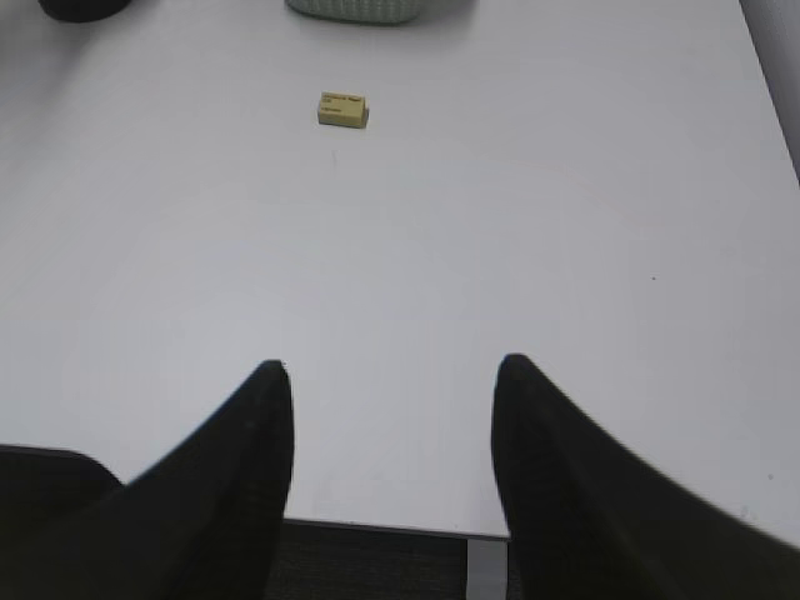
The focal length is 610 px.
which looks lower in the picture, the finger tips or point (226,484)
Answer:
Point (226,484) is lower in the picture.
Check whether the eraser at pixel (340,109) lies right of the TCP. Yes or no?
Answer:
No
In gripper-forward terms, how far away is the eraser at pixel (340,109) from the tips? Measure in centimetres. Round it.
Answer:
Still 35 centimetres.
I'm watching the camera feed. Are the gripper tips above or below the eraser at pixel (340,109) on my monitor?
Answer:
The gripper tips appear below the eraser at pixel (340,109) in the frame.
